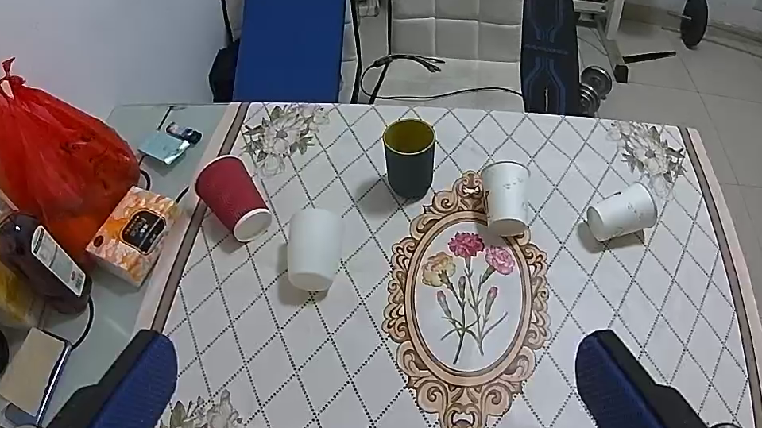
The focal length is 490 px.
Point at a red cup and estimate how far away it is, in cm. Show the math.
Position in the image: (230, 196)
Endpoints: (210, 163), (257, 236)
Size in the image = sqrt((257 - 210)^2 + (236 - 163)^2) = 87 px
Actual size: about 13.0 cm
Distance = focal length * actual size / size in the image = 490 * 13.0 / 87 = 73.2 cm
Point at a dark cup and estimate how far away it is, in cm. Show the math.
Position in the image: (408, 157)
Endpoints: (405, 117), (416, 201)
Size in the image = sqrt((416 - 405)^2 + (201 - 117)^2) = 85 px
Actual size: about 12.5 cm
Distance = focal length * actual size / size in the image = 490 * 12.5 / 85 = 72.1 cm
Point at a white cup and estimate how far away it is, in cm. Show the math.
Position in the image: (315, 248)
Endpoints: (308, 293), (316, 208)
Size in the image = sqrt((316 - 308)^2 + (293 - 208)^2) = 85 px
Actual size: about 11.4 cm
Distance = focal length * actual size / size in the image = 490 * 11.4 / 85 = 65.7 cm
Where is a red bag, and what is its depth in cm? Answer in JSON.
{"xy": [51, 147], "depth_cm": 62.6}
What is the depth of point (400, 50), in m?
1.482
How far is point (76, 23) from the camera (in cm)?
79.2
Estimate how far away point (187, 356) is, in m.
0.589
